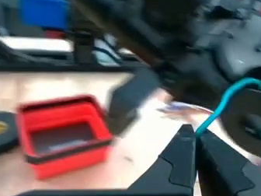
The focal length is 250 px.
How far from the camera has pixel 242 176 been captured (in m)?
0.061

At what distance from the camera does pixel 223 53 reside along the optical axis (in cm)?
21.7

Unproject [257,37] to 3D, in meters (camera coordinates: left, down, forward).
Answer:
(-1.938, -0.923, 3.566)

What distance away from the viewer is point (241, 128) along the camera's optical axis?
6.82 inches

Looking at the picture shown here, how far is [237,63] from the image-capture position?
2677mm

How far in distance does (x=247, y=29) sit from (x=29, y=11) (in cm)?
331.8

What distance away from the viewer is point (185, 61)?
7.85 inches

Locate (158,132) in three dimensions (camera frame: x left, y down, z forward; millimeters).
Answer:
(-50, 61, 442)

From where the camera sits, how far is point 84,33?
55.1 centimetres

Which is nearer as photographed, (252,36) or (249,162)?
(249,162)

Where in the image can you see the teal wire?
[201,129]

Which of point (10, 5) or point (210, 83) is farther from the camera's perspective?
point (10, 5)

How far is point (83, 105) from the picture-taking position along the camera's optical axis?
42.3cm

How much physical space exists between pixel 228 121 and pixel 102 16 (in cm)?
14.1

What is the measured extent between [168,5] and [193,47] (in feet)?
0.138

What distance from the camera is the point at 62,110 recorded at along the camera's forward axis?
16.25 inches

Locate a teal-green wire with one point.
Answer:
(224, 99)

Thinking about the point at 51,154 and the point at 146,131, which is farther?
the point at 146,131

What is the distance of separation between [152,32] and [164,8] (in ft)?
0.078
